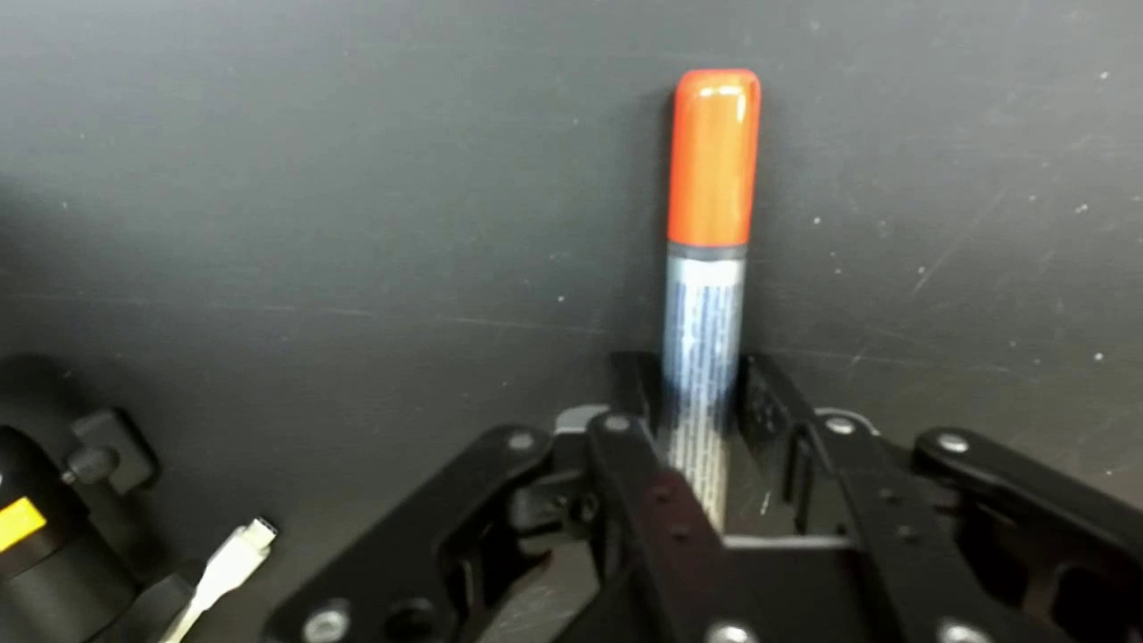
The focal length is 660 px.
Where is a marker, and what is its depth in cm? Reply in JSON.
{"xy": [720, 92], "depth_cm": 13.4}
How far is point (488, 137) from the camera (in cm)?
15.3
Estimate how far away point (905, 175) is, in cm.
15.2
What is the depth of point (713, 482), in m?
0.166
